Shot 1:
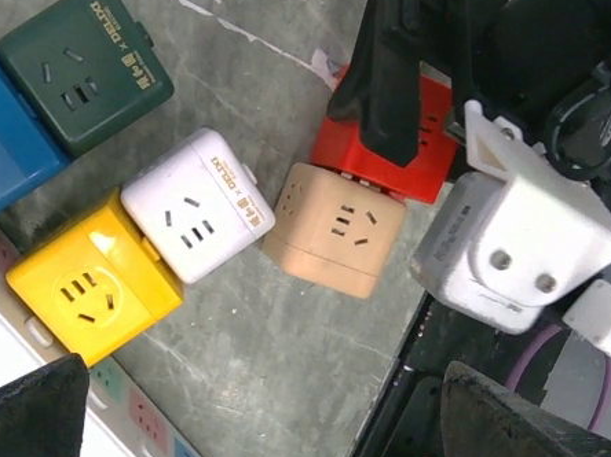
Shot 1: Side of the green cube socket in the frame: left.
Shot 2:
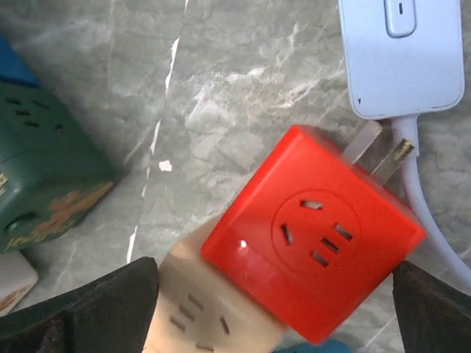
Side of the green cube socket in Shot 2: left.
